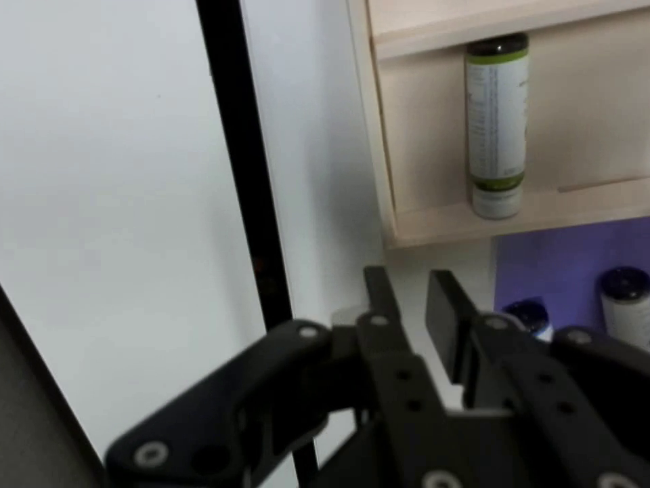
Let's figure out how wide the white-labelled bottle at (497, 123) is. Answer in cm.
about 2.6 cm
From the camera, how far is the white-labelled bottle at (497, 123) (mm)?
about 217 mm
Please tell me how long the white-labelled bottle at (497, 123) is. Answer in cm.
about 8.2 cm
